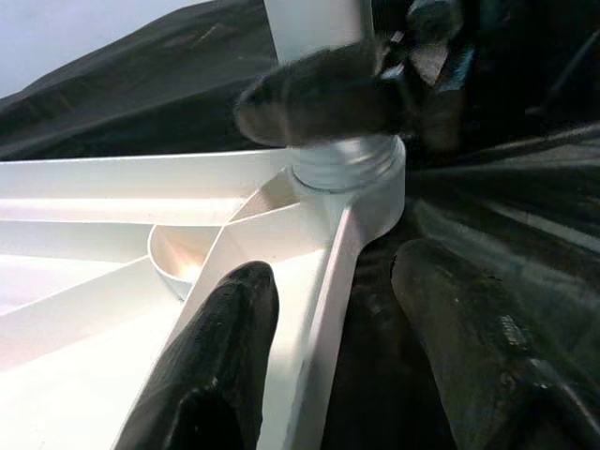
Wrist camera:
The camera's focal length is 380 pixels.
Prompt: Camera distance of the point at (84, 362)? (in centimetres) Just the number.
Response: 15.5

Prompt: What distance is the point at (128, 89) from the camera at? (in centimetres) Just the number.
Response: 32.0

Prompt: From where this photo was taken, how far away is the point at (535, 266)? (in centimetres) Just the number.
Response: 13.5

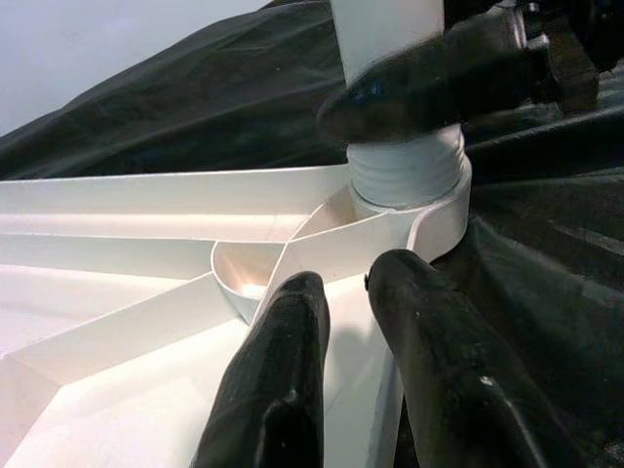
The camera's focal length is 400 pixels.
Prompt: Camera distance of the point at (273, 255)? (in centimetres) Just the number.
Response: 17.1

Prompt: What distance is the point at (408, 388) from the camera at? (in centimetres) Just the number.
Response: 7.3

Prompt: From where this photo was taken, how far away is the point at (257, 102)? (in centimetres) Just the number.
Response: 29.3

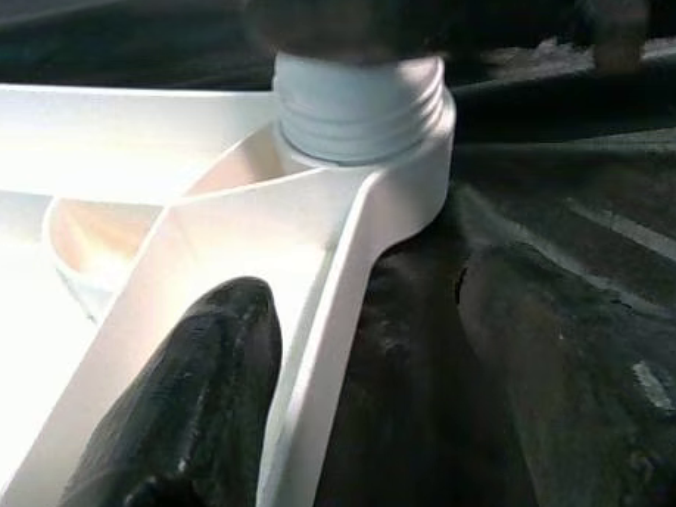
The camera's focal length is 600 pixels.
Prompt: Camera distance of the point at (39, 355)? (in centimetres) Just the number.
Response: 16.1

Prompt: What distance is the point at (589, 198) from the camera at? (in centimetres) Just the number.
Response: 17.0

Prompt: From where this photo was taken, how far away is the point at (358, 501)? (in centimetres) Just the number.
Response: 12.5

